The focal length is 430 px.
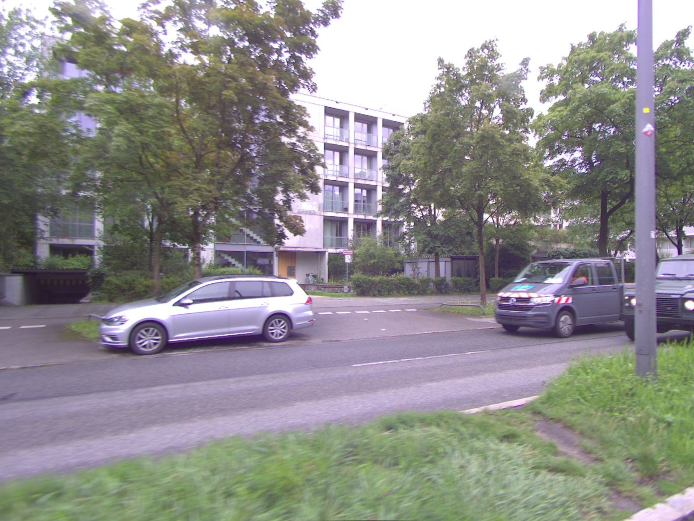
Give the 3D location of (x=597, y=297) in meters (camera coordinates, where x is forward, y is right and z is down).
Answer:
(10.60, 6.45, 0.91)

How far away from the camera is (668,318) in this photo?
9428 mm

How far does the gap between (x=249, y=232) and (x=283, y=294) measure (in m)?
25.8

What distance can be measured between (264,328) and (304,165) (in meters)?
4.82

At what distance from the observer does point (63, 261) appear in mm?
26898

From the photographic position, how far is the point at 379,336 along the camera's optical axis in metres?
10.0

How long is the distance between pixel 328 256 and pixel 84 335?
1030 inches

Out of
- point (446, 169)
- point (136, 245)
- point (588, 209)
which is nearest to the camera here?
point (446, 169)

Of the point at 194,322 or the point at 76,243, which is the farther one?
the point at 76,243

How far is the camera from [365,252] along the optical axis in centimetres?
2789

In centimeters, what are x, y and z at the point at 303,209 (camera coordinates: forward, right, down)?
(3652, -365, -410)

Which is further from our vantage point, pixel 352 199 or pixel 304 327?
pixel 352 199

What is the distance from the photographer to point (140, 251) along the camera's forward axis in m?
25.8

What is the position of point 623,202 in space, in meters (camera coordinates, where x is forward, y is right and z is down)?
(24.01, 16.11, -3.28)

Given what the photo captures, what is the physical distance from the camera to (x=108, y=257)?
25.3 meters

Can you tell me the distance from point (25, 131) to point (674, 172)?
2525cm

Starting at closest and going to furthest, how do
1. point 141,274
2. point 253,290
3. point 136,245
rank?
point 253,290, point 141,274, point 136,245

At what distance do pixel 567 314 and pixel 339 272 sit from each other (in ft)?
86.0

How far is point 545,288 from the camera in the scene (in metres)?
10.6

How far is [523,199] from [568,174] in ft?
19.9

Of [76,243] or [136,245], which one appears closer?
[136,245]

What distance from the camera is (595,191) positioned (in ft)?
73.2

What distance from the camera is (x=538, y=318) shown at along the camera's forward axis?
35.0 ft
